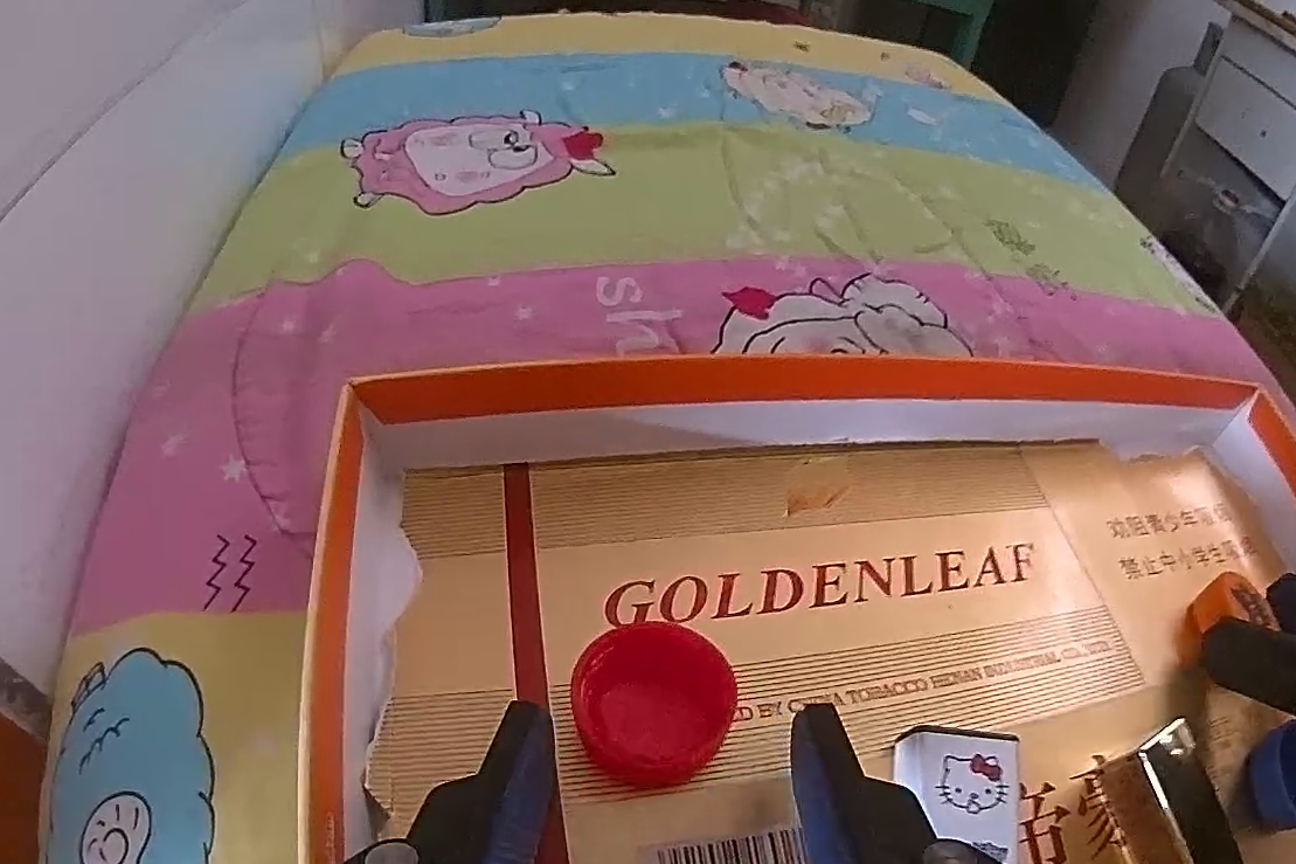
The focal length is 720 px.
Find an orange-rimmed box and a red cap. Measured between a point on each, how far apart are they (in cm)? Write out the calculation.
Orange-rimmed box: at (518, 422), depth ≈ 16.4 cm
Red cap: at (655, 696), depth ≈ 13.8 cm
Offset in the image plane ≈ 6.6 cm
Depth offset = 16.4 - 13.8 = 2.6 cm
Straight-line distance = sqrt(offset in the image plane^2 + depth offset^2) = sqrt(6.6^2 + 2.6^2) = 7.1 cm
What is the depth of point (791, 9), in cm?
133.1
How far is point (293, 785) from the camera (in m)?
0.125
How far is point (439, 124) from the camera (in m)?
0.299
